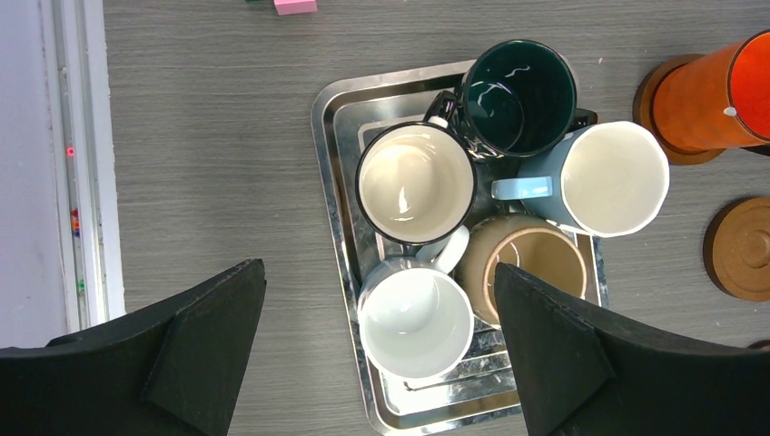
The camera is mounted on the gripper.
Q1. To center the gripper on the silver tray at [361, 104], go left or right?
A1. left

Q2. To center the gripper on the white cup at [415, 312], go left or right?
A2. right

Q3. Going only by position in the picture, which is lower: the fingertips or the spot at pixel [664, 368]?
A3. the spot at pixel [664, 368]

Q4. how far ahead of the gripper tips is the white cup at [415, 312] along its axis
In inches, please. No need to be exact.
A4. ~4 in

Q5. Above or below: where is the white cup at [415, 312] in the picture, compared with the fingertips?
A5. below

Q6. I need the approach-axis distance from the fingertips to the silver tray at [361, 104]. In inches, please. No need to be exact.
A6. ~9 in

